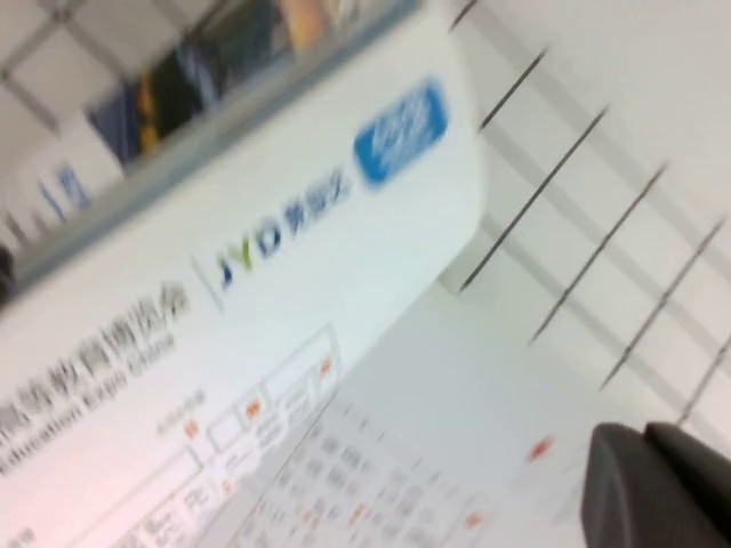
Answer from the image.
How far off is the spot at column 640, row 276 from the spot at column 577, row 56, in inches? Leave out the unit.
5.0
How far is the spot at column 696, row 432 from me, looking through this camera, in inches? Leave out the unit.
15.3
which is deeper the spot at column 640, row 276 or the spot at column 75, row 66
spot at column 640, row 276
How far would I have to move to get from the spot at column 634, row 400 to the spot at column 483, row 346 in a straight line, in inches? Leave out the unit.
3.7
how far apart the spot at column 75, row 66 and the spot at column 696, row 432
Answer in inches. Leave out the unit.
14.7
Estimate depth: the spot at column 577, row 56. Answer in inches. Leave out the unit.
14.7
